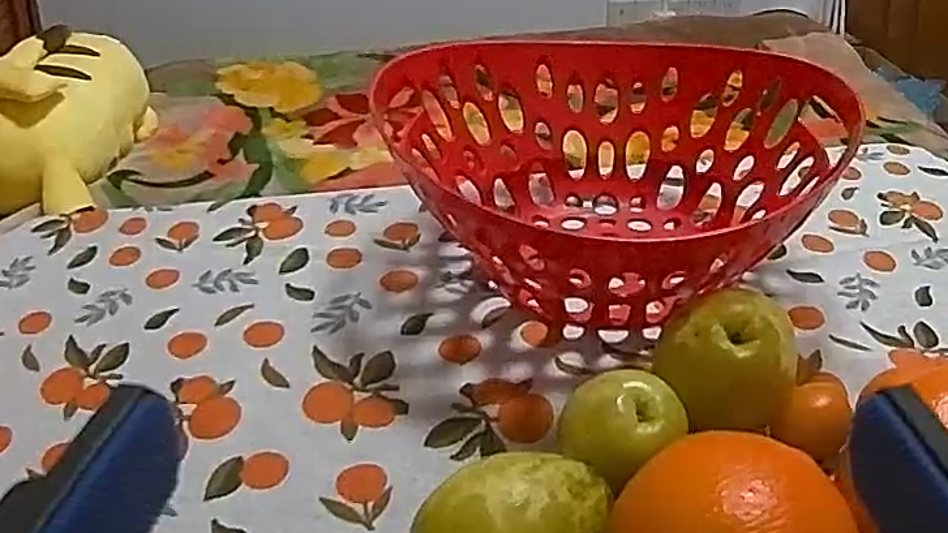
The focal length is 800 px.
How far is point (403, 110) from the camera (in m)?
0.471
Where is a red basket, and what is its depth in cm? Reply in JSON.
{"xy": [616, 181], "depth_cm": 50.3}
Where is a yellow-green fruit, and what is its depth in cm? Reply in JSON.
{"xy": [514, 528], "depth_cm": 22.4}
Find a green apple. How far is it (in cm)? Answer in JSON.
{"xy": [724, 352], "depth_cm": 28.8}
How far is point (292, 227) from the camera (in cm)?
48.1
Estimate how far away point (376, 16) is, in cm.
229.1
